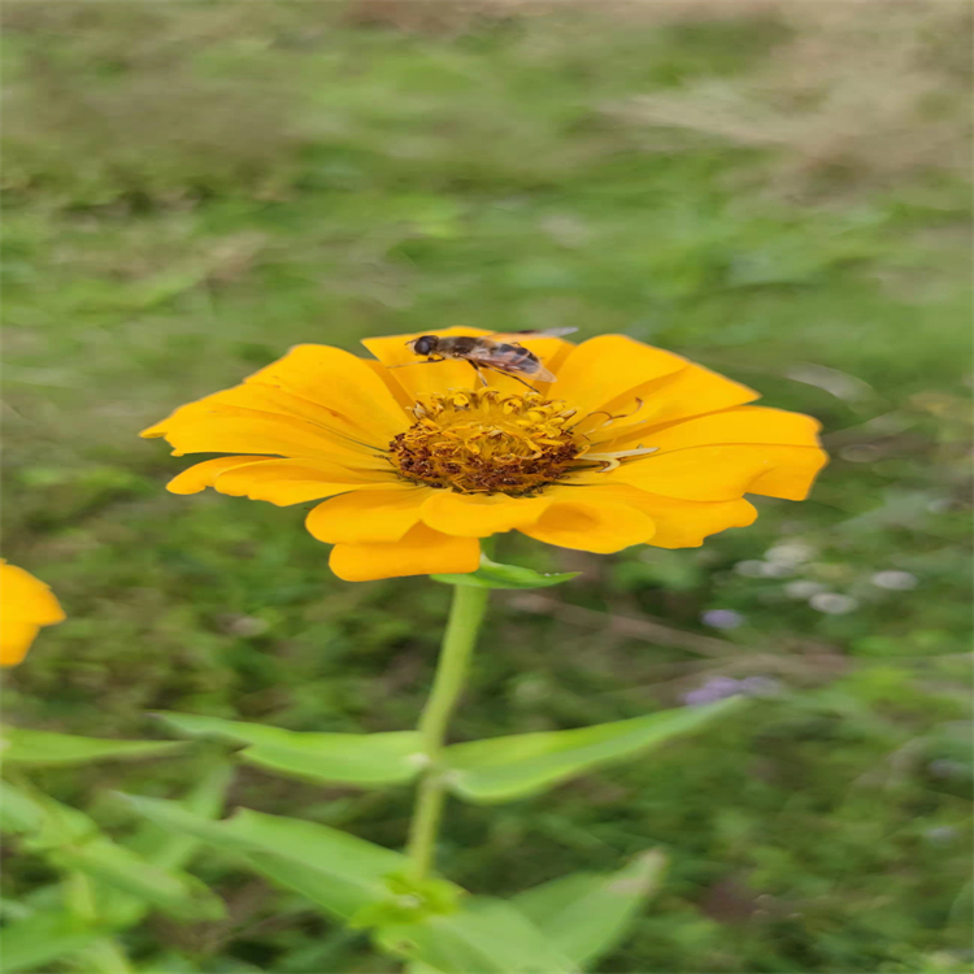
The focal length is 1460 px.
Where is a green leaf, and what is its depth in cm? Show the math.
Position in the image: (562, 752)
Opposite edges: (448, 781), (742, 703)
Size in the image = sqrt((742 - 448)^2 + (781 - 703)^2) = 304 px
Physical size ≈ 2.5 cm
Depth = focal length * physical size / size in the image = 1460 * 2.5 / 304 = 12.0 cm
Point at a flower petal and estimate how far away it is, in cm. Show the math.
Position in the image: (256, 437)
Opposite edges: (144, 431), (386, 462)
Size in the image = sqrt((386 - 144)^2 + (462 - 431)^2) = 244 px
Physical size ≈ 2.1 cm
Depth = focal length * physical size / size in the image = 1460 * 2.1 / 244 = 12.6 cm
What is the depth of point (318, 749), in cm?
12.5
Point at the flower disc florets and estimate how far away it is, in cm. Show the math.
Position in the image: (486, 443)
Opposite edges: (390, 446), (582, 440)
Size in the image = sqrt((582 - 390)^2 + (446 - 440)^2) = 192 px
Physical size ≈ 1.7 cm
Depth = focal length * physical size / size in the image = 1460 * 1.7 / 192 = 12.9 cm
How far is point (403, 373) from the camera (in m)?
0.146
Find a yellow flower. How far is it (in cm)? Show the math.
Position in the image: (495, 452)
Opposite edges: (147, 431), (822, 452)
Size in the image = sqrt((822 - 147)^2 + (452 - 431)^2) = 675 px
Physical size ≈ 5.9 cm
Depth = focal length * physical size / size in the image = 1460 * 5.9 / 675 = 12.8 cm
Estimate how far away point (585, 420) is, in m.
0.140
